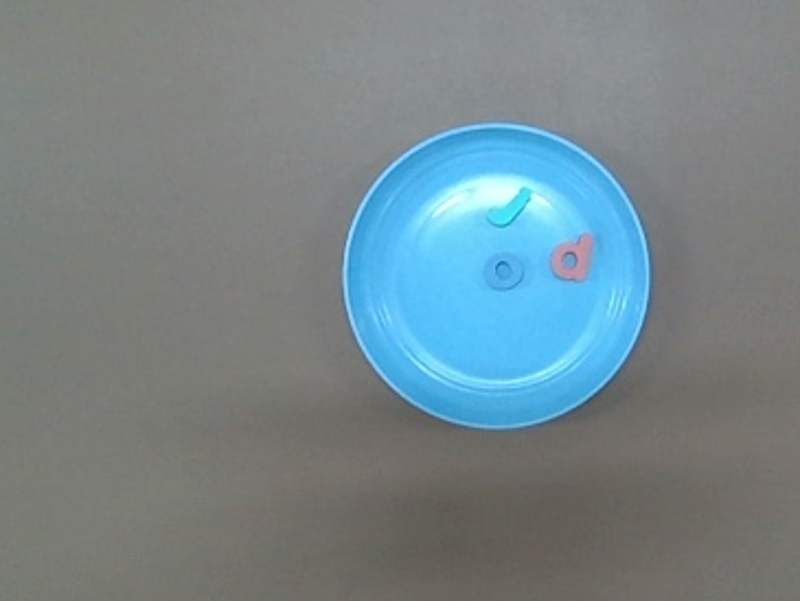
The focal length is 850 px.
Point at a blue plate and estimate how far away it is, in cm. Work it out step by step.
Pixel: (498, 273)
Endpoints: (360, 344), (632, 208)
Span in pixels = sqrt((632 - 360)**2 + (344 - 208)**2) = 304 px
True span ~ 19.7 cm
Depth = focal length * true span / span in pixels = 850 * 19.7 / 304 = 55.1 cm
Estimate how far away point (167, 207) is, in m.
0.568
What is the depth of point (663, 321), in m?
0.576
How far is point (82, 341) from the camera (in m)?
0.579
